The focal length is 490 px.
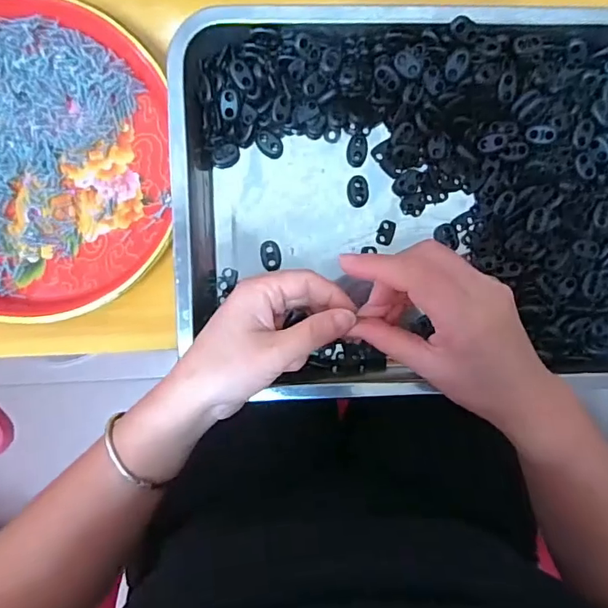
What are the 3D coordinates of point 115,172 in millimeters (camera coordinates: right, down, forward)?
(-139, -97, 369)

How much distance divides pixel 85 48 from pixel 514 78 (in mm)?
309

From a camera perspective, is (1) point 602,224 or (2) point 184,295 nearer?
(2) point 184,295

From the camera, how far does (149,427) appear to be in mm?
287

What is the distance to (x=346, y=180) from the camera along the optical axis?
37.9 centimetres

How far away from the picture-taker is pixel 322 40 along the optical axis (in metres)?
0.355

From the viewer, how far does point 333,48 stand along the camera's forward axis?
35.8 centimetres

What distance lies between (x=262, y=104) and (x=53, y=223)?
0.176 m

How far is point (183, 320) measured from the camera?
334mm

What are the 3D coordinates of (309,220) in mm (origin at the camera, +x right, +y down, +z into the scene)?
(4, -63, 378)

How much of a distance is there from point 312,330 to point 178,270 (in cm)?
10.6

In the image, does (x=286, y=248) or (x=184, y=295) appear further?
(x=286, y=248)

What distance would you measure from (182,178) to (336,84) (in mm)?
129

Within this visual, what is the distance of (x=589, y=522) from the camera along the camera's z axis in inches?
12.41

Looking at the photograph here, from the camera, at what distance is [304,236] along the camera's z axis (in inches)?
14.85

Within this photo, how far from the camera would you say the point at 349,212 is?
0.380 metres

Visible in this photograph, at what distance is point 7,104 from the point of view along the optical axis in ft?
1.187

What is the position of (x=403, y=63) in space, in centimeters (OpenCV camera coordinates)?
(6.9, -16.7, 34.9)

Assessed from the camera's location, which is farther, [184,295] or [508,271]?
[508,271]

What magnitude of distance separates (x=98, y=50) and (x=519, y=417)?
0.379m

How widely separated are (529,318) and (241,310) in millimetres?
219
